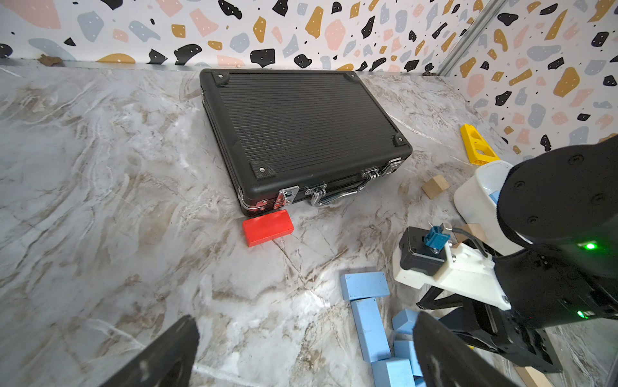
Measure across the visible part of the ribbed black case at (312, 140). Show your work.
True size: about 21.4 cm
Opposite edges: (286, 70), (334, 199)
Size in the image = sqrt((334 - 286)^2 + (199 - 70)^2) = 138 px
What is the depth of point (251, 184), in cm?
24.3
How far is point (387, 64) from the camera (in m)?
0.647
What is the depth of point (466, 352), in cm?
7.0
